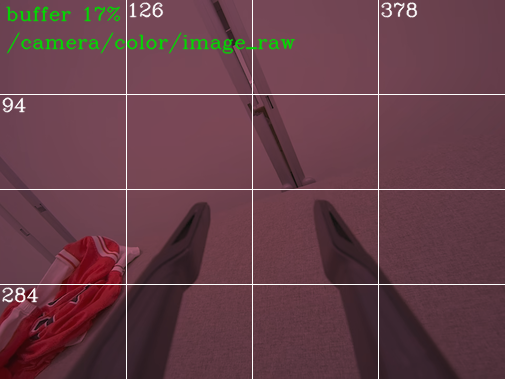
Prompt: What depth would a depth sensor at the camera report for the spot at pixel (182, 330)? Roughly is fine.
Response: 30 cm.

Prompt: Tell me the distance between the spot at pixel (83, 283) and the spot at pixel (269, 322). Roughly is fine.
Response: 36 cm.

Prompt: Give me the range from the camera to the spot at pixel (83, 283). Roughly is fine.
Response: 45 cm.

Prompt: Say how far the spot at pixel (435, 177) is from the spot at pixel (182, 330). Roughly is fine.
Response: 37 cm.

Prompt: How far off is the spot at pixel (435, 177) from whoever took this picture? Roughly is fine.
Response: 33 cm.

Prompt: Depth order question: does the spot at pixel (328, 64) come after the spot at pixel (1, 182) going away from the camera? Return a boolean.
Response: False

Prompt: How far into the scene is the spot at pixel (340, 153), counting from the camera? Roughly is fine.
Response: 72 cm.

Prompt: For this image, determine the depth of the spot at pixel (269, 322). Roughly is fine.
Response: 26 cm.

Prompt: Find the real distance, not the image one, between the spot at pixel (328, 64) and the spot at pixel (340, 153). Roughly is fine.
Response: 23 cm.

